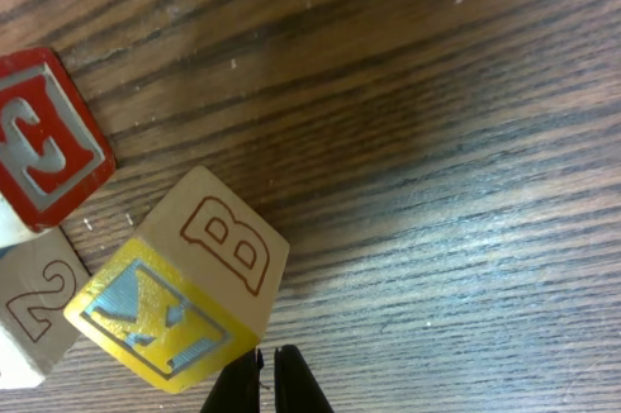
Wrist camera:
What's the camera depth reading for the butterfly cube at (172, 305)? Tell me briefly. Answer: Around 73 millimetres.
is the butterfly cube at (172, 305) thinner than 10 millimetres across Answer: no
Check the length of the butterfly cube at (172, 305). Tell me briefly. Answer: It comes to about 41 millimetres.
